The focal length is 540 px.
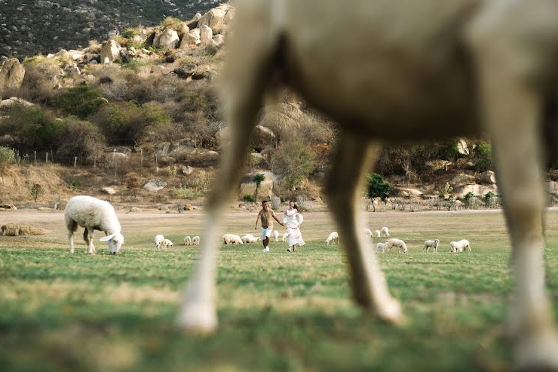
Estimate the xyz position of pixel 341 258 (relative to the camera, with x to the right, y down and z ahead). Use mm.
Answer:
(1380, 1604, 12059)

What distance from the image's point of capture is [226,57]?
3.18 meters

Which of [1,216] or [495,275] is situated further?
[1,216]

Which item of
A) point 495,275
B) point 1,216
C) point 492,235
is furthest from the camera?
point 1,216

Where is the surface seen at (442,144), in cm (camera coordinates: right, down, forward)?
(1568, -399, 5198)

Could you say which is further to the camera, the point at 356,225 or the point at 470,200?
the point at 470,200

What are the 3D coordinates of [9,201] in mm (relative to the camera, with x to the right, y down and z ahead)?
(-19936, 1111, 39991)

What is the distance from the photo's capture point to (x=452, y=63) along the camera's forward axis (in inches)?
95.6

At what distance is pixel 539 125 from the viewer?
2257 millimetres

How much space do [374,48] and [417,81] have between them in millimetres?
258

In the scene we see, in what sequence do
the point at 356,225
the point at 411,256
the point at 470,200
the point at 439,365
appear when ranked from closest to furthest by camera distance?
the point at 439,365, the point at 356,225, the point at 411,256, the point at 470,200

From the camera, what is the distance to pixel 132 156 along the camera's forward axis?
5500 cm

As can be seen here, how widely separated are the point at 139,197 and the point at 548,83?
4302 centimetres

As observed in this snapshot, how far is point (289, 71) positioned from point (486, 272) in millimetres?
5680

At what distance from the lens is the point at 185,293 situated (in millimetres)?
2885

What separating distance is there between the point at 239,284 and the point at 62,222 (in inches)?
1038

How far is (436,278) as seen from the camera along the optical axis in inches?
247

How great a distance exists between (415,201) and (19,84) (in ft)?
190

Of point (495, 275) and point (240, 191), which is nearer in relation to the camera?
point (495, 275)

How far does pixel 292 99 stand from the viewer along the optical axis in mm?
67686

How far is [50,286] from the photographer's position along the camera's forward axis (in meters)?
4.46

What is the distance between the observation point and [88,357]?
1.97m

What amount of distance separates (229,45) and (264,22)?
401 mm
